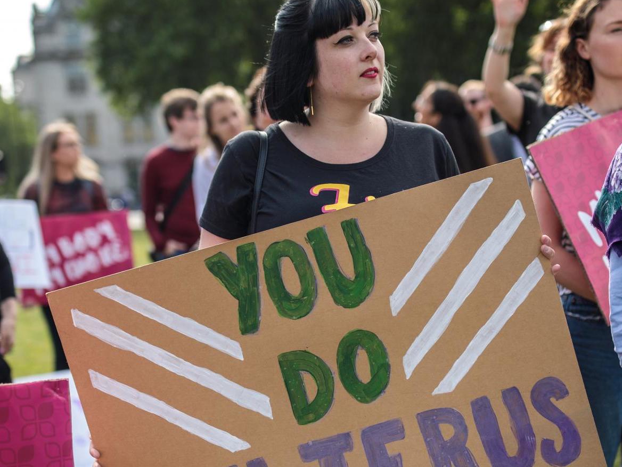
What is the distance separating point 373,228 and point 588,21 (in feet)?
4.91

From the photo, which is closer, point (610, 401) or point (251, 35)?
point (610, 401)

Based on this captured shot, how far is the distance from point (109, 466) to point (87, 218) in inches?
199

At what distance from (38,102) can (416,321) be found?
74.5m

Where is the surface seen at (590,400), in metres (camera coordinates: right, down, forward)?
(0.93, 0.55, 3.06)

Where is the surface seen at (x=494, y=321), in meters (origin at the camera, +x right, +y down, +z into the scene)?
(0.46, 0.22, 2.33)

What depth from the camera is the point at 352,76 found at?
249cm

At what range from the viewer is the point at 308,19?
2554 mm

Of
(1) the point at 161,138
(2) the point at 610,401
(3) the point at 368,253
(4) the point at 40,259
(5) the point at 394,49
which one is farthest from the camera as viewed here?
(1) the point at 161,138

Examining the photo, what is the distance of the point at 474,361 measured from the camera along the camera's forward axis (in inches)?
90.9

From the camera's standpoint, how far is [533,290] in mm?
2348

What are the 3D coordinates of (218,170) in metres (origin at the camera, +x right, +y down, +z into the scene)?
(-0.25, -0.17, 2.52)

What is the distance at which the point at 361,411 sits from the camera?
7.49ft

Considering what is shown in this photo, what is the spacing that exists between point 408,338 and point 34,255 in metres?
5.05

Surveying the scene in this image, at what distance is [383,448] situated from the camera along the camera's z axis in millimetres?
2276

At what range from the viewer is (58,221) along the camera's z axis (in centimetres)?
708

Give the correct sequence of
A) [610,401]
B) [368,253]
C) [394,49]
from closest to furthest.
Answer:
[368,253]
[610,401]
[394,49]

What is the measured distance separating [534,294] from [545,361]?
171 mm

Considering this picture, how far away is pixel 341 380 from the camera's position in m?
2.30

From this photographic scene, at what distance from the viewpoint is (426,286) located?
7.69ft

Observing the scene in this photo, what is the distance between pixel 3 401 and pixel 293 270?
754mm

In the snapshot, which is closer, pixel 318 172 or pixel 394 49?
pixel 318 172
